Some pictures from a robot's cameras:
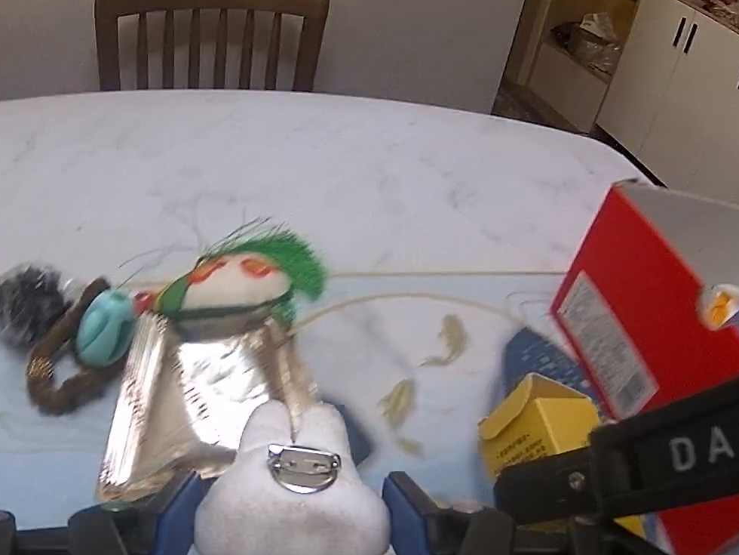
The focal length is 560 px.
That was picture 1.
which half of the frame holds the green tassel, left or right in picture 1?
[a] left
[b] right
a
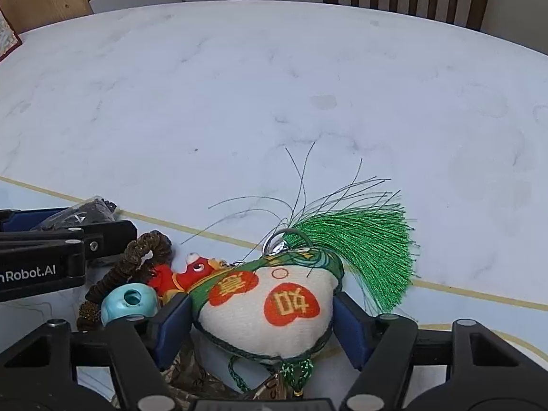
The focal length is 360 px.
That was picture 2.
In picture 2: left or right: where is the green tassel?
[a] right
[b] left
a
